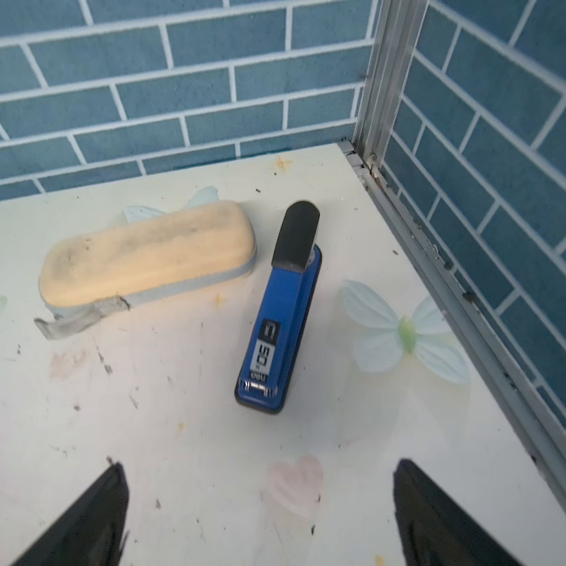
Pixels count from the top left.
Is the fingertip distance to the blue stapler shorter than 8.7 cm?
No.
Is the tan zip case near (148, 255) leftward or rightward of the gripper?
left
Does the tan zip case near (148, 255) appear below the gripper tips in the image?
No.
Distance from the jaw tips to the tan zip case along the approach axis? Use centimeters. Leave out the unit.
18.8
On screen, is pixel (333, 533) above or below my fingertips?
Below.
